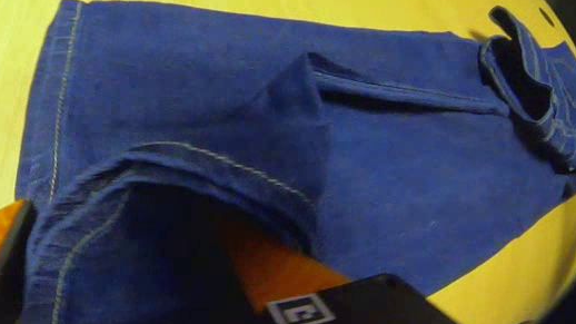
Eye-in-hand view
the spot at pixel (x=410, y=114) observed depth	23.7 centimetres
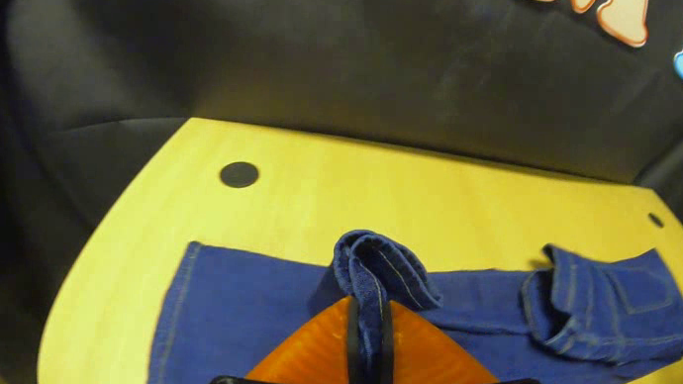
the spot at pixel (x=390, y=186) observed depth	44.4 centimetres
